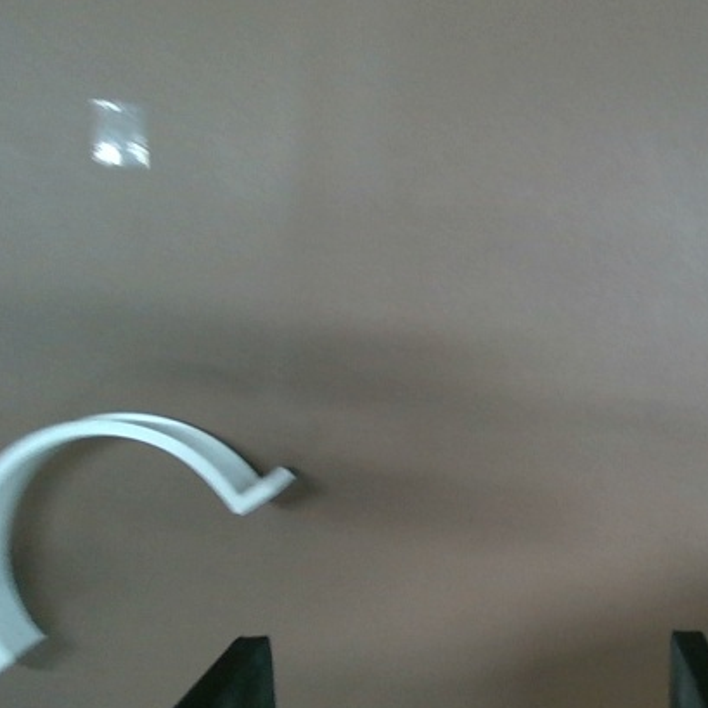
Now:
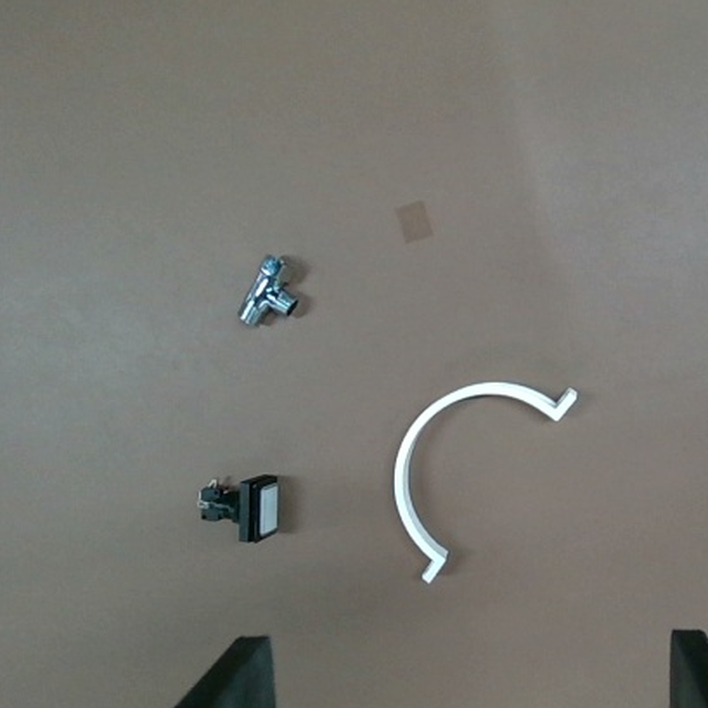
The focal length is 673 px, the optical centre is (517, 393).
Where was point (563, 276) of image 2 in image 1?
[328, 297]
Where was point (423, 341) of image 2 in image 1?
[86, 323]
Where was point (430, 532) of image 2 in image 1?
[22, 602]
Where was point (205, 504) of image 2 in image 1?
out of view
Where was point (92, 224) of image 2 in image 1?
out of view
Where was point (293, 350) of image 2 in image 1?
out of view
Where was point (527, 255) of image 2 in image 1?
[282, 247]
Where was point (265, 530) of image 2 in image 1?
out of view
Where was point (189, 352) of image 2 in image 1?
out of view
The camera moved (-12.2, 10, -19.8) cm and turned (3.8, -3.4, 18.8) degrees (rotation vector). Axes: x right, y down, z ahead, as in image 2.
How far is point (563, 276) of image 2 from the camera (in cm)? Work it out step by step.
Same point in image 1: (328, 297)
Lens distortion: small
With the camera's turn undone = (328, 297) rotated by (-3.8, 3.4, -18.8) degrees = (357, 401)
Parallax in x = 357 − 563 = -206 px
Pixels from centre = 357 − 517 = -160 px
Depth = (focal length × move right − pixels from centre × move ahead) / parallax = (673 × (-12.2) − (-160) × (-19.8)) / (-206) = (-8210.6 − 3168) / (-206) = -11378.6 / (-206) = 55.2 cm
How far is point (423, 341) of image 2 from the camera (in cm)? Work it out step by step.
Same point in image 1: (86, 323)
Lens distortion: small
With the camera's turn undone = (86, 323) rotated by (-3.8, 3.4, -18.8) degrees = (146, 500)
Parallax in x = 146 − 423 = -277 px
Pixels from centre = 146 − 517 = -371 px
Depth = (focal length × move right − pixels from centre × move ahead) / parallax = (673 × (-12.2) − (-371) × (-19.8)) / (-277) = (-8210.6 − 7345.8) / (-277) = -15556.4 / (-277) = 56.2 cm
